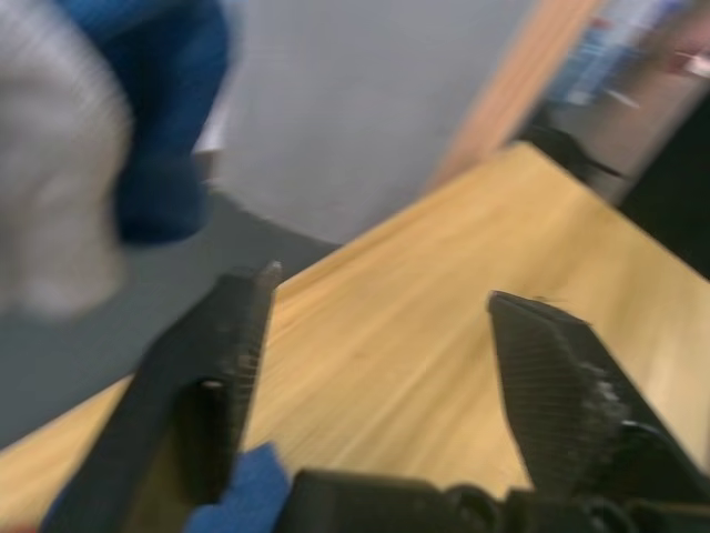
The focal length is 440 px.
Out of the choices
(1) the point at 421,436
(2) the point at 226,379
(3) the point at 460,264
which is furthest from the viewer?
(3) the point at 460,264

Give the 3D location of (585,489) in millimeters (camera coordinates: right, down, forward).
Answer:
(35, 33, 64)

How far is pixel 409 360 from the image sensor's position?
27.9 cm

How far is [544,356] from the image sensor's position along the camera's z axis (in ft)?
0.250

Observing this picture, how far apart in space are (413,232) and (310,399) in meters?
0.175

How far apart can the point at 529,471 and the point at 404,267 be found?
0.864 ft

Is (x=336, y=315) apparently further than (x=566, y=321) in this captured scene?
Yes

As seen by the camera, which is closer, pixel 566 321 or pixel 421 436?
pixel 566 321

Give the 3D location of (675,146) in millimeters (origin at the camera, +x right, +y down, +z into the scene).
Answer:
(616, -232, 811)

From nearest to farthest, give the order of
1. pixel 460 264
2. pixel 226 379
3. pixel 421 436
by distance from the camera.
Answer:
pixel 226 379 → pixel 421 436 → pixel 460 264

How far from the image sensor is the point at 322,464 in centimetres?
22.5

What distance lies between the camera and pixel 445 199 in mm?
407

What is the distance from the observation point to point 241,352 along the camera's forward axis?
6.5 centimetres

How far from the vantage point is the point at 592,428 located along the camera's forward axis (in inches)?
2.48

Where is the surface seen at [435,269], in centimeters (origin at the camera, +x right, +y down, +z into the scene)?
(6.6, 0.1, 34.4)

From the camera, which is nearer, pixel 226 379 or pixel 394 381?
pixel 226 379

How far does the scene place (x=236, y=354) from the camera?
0.064 metres

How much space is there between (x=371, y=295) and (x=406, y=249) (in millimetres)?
62

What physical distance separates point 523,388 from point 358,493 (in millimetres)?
49

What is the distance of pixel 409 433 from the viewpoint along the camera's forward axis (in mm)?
246

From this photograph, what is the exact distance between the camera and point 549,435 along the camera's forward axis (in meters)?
0.072

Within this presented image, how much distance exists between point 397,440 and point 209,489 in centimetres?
19.1
